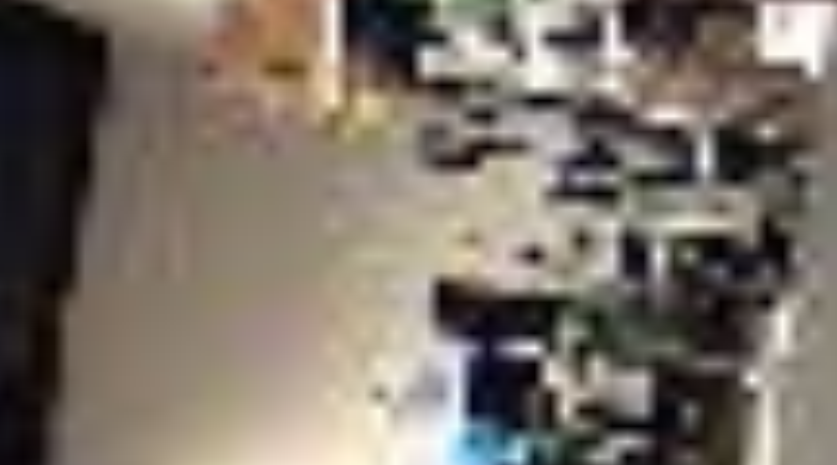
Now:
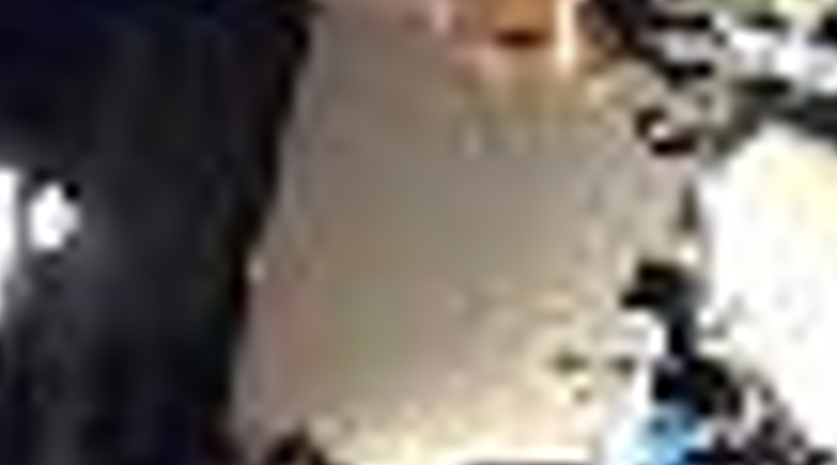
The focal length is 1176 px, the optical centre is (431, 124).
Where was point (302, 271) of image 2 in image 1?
[112, 319]
